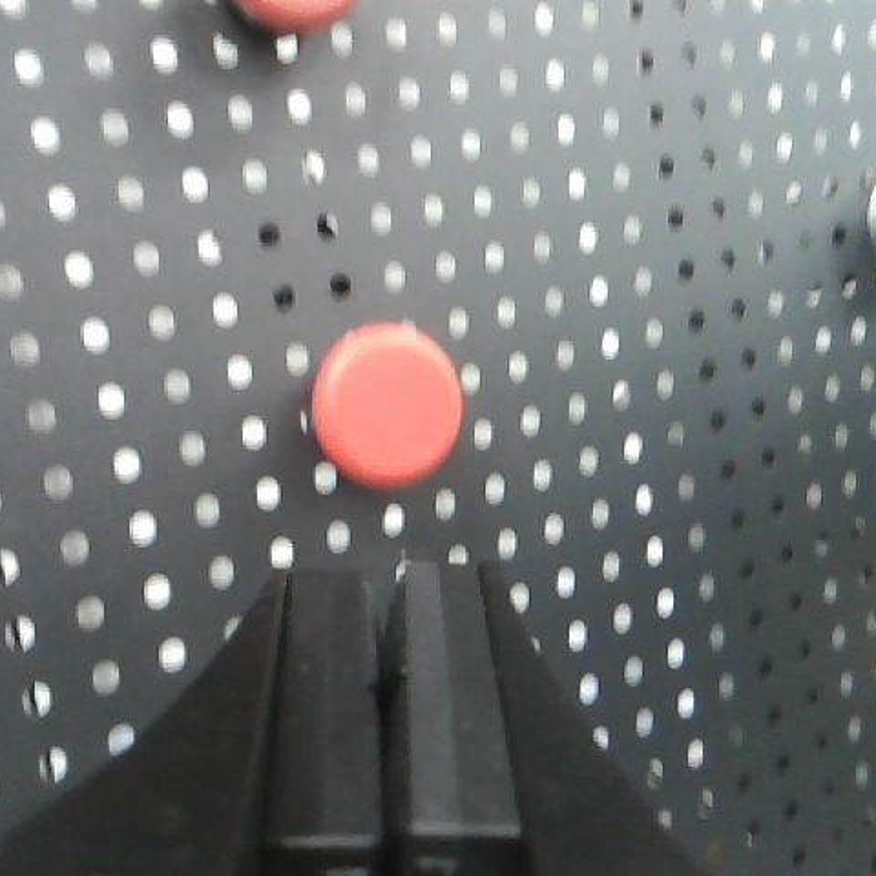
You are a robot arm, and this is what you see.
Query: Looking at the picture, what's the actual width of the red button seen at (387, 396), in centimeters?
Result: It measures about 3.8 cm.
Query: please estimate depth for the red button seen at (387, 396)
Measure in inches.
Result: 8.6 in from the camera.
